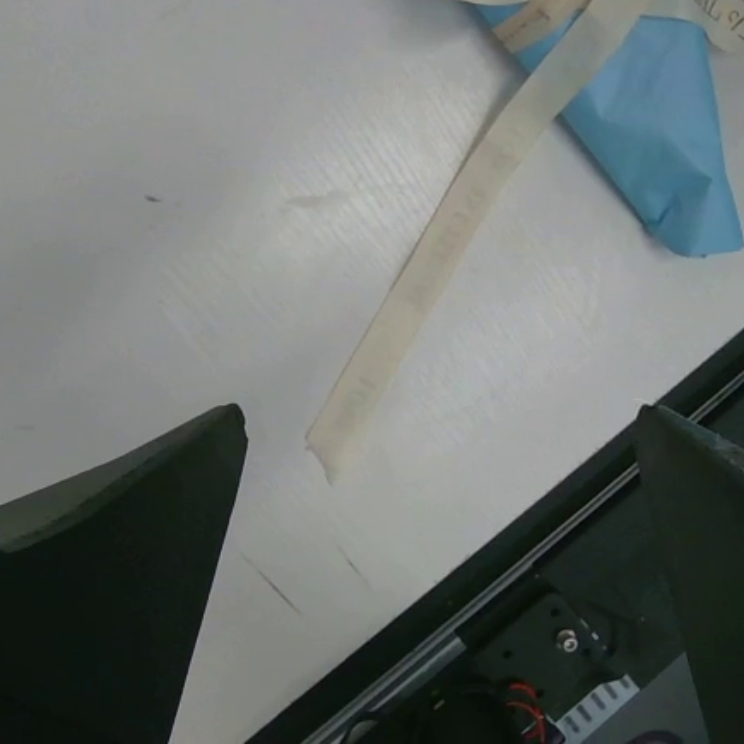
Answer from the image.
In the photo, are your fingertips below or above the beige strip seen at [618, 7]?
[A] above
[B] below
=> B
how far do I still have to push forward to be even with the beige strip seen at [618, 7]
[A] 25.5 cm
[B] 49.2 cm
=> A
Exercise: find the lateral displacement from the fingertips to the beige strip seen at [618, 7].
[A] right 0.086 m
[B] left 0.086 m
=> A
